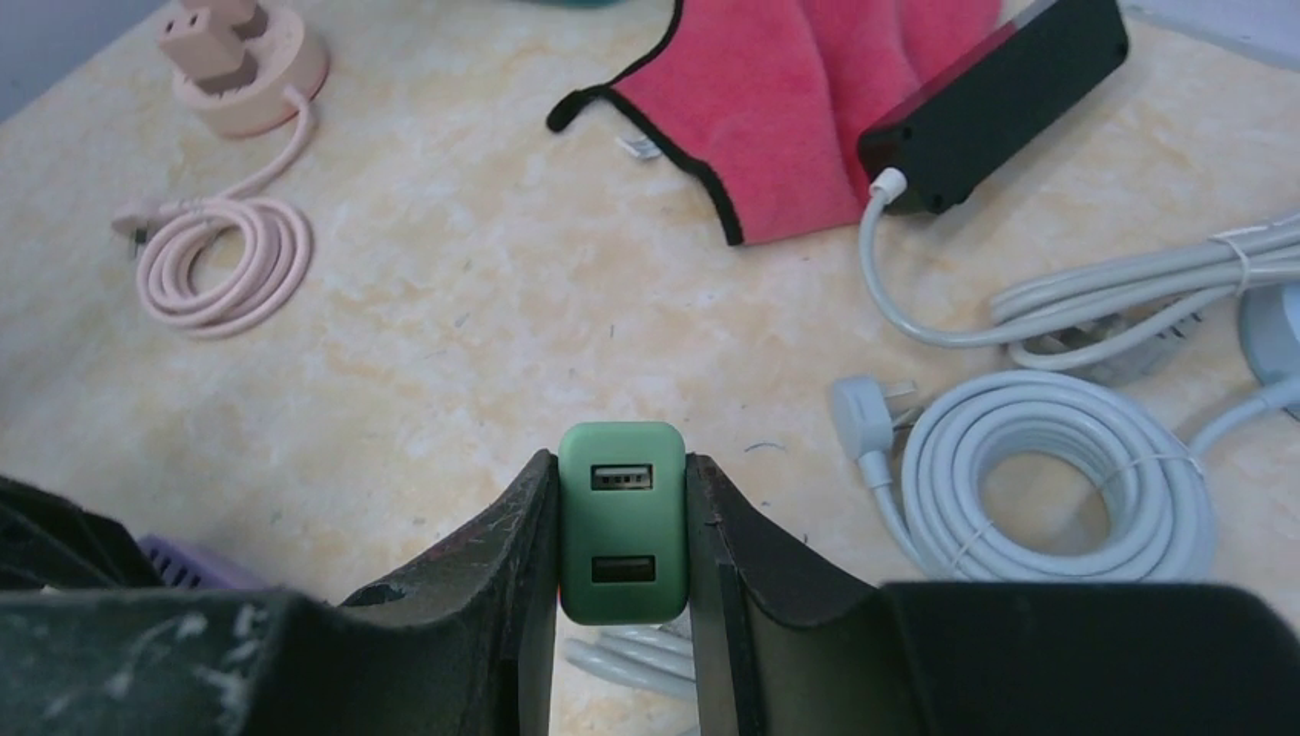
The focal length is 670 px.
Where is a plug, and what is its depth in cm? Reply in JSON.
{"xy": [868, 420], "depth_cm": 28.0}
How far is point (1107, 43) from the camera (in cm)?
33.8
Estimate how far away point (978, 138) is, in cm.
31.9
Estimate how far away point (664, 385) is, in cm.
34.2
